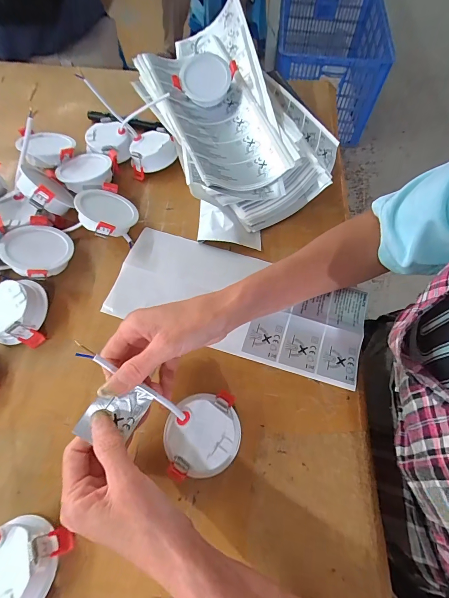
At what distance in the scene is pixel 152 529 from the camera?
214 mm

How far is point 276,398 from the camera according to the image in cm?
32.8

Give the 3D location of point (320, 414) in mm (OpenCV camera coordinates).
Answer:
(99, 118, 320)

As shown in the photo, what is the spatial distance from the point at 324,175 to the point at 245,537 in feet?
1.350

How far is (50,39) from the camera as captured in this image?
1058mm

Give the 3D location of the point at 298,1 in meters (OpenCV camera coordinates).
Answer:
(0.412, -1.660, 1.693)

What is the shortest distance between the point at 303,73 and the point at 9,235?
168.4cm

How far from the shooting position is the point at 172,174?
45.4 centimetres

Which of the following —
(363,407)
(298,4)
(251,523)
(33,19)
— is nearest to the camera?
(251,523)

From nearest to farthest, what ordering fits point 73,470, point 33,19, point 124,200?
point 73,470 → point 124,200 → point 33,19

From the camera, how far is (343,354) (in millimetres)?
345

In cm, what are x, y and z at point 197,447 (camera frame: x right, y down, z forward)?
(-2.4, 13.3, 28.6)

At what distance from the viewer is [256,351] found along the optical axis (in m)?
0.350

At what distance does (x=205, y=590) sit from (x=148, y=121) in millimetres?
557

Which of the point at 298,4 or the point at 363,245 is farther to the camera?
the point at 298,4

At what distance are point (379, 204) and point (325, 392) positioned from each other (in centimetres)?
21.1

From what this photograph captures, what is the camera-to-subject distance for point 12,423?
332 millimetres

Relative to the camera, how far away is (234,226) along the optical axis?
1.319ft

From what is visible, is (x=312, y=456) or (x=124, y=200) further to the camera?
(x=124, y=200)

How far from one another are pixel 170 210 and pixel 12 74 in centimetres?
41.7

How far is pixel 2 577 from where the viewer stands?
0.253 meters

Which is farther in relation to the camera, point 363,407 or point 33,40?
point 33,40
